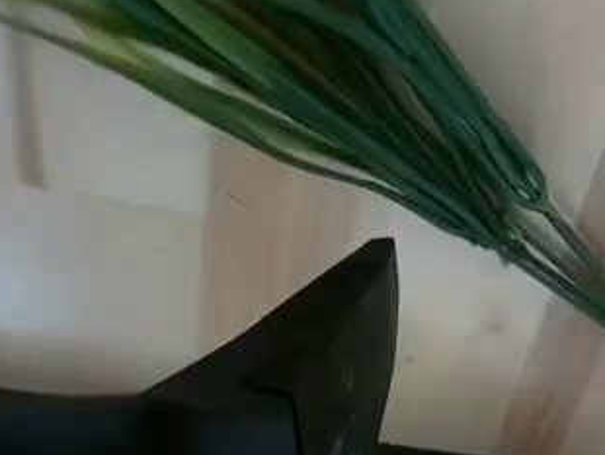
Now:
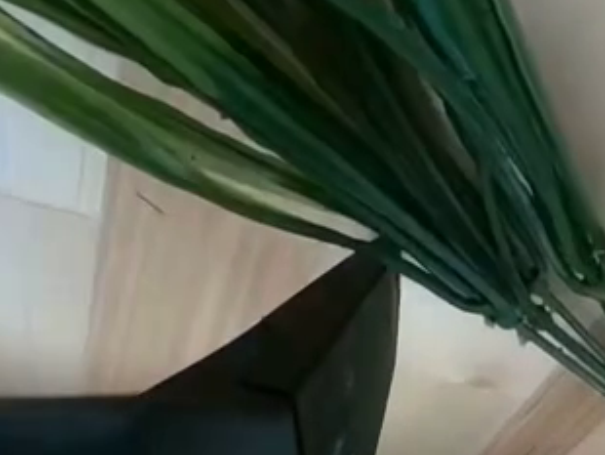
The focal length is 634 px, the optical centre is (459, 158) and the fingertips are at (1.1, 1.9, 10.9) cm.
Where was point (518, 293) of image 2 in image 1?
[493, 225]
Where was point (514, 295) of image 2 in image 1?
[486, 227]
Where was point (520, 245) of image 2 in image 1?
[484, 185]
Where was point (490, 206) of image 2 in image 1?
[456, 157]
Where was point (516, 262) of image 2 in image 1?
[487, 201]
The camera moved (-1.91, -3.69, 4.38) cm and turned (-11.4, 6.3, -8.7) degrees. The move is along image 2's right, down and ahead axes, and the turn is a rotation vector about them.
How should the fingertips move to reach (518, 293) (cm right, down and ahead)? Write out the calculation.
Match in image 1: (493, 225)
Lens distortion: small
Without the rotation = (493, 225) rotated by (11.4, -6.3, 8.7) degrees = (422, 98)
Shift in y = 98 - 293 = -195 px
Pixels from centre = 98 - 158 = -60 px
Depth = (focal length * move down - pixels from centre * move ahead) / shift = (634 * (-3.69) - (-60) * 4.38) / (-195) = (-2339.46 - (-262.8)) / (-195) = -2076.66 / (-195) = 10.6 cm
Right of the camera = (x - centre x) * depth / focal length = (518 - 459) * 10.6 / 634 = 1.0 cm
Down from the camera = (y - centre y) * depth / focal length = (293 - 158) * 10.6 / 634 = 2.3 cm
Offset = (right, down, depth) - fingertips = (1.0, 2.3, 10.6) - (1.1, 1.9, 10.9) = (-0.1, 0.4, -0.3) cm
Between the fingers? yes
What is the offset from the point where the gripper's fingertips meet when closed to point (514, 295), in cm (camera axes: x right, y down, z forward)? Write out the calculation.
Match in image 1: (486, 227)
Lens distortion: small
Without the rotation = (486, 227) rotated by (11.4, -6.3, 8.7) degrees = (415, 99)
Shift in y = 99 - 295 = -196 px
Pixels from centre = 99 - 158 = -59 px
Depth = (focal length * move down - pixels from centre * move ahead) / shift = (634 * (-3.69) - (-59) * 4.38) / (-196) = (-2339.46 - (-258.42)) / (-196) = -2081.04 / (-196) = 10.6 cm
Right of the camera = (x - centre x) * depth / focal length = (514 - 459) * 10.6 / 634 = 0.9 cm
Down from the camera = (y - centre y) * depth / focal length = (295 - 158) * 10.6 / 634 = 2.3 cm
Offset = (right, down, depth) - fingertips = (0.9, 2.3, 10.6) - (1.1, 1.9, 10.9) = (-0.2, 0.4, -0.3) cm
Between the fingers? yes
